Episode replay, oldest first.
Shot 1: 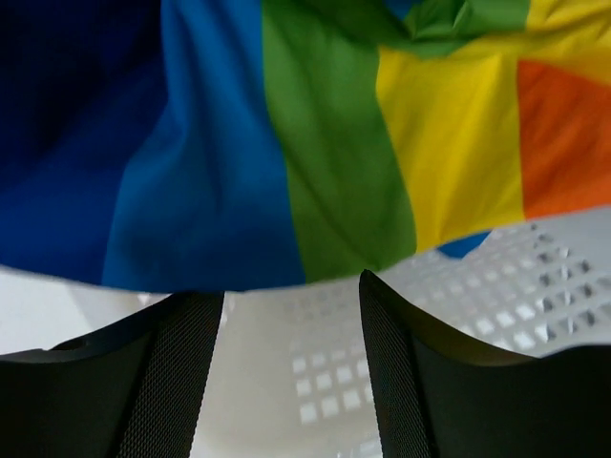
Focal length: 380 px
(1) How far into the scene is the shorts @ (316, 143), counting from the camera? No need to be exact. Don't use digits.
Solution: one hundred fifty-two millimetres
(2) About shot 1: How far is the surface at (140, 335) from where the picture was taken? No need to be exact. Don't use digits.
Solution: eighty-two millimetres
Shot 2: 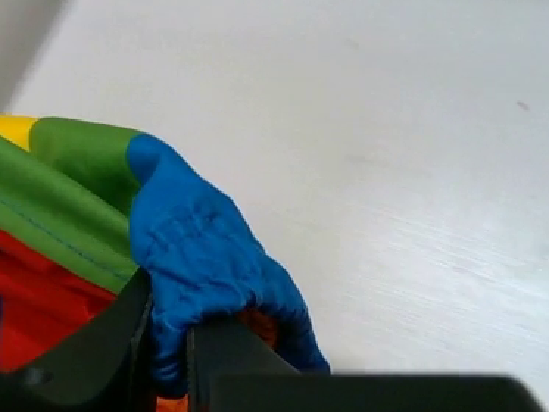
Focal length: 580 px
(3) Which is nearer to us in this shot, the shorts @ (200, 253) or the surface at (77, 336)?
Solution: the surface at (77, 336)
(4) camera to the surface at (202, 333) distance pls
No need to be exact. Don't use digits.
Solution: ninety-three millimetres
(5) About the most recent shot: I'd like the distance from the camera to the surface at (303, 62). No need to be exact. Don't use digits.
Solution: seven hundred eight millimetres
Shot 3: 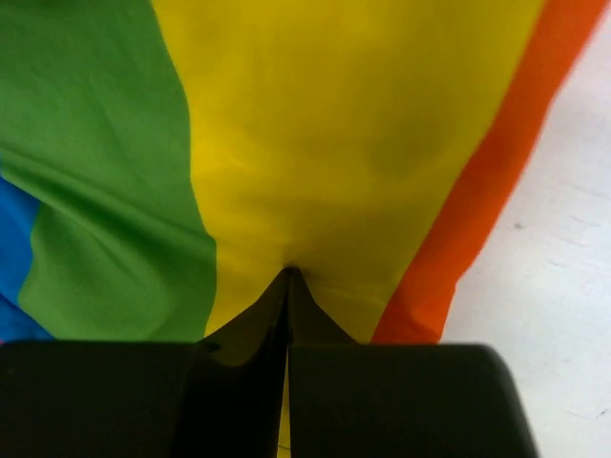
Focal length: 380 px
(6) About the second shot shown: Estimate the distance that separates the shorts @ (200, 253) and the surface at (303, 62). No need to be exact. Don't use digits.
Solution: six hundred twenty-two millimetres
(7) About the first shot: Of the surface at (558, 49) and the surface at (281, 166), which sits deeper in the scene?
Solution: the surface at (558, 49)
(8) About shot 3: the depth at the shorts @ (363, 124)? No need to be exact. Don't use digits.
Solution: one hundred ten millimetres
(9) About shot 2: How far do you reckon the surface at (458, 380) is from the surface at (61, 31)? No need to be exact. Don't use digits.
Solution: nine hundred seventy-one millimetres
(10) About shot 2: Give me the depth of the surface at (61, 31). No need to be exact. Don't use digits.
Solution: eight hundred ninety-one millimetres
